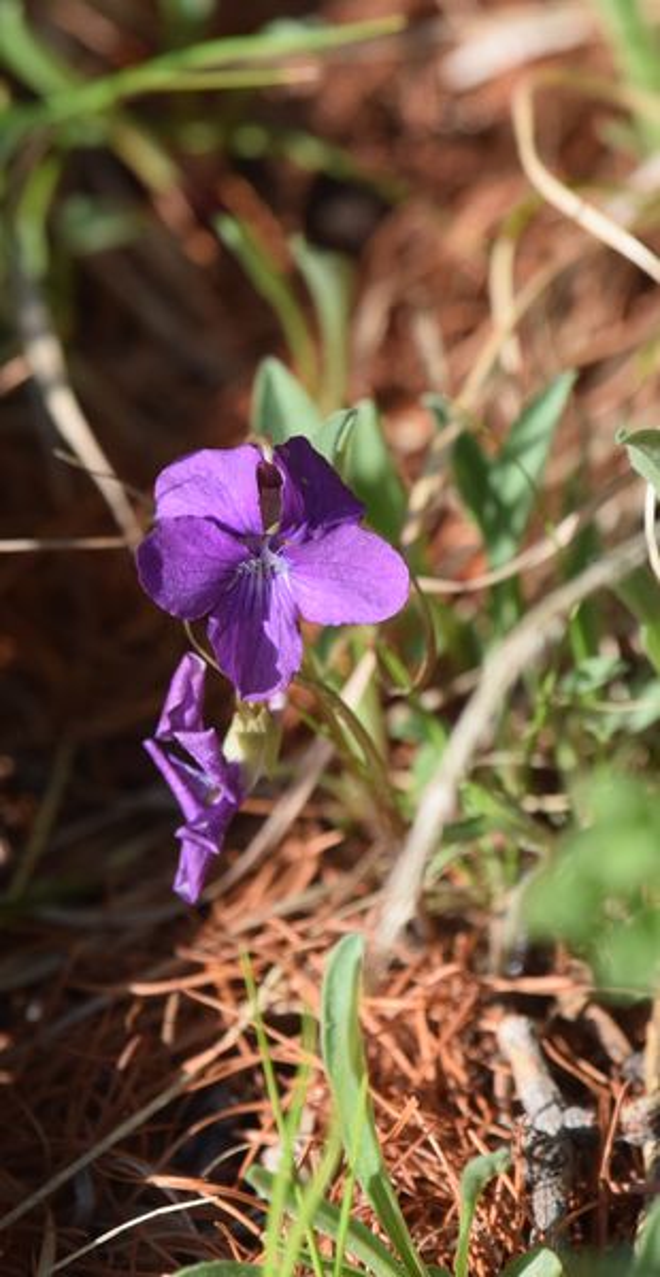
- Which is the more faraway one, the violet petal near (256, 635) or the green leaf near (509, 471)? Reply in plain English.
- The green leaf lies farther out.
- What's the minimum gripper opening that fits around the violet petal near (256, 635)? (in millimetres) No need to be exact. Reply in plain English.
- Just about 8 mm.
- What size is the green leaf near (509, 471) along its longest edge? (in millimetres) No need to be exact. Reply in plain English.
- 22 mm.
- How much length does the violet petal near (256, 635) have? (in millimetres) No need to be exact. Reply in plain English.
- Estimated 12 mm.
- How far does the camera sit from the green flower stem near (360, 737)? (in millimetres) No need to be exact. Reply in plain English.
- Its depth is about 232 mm.
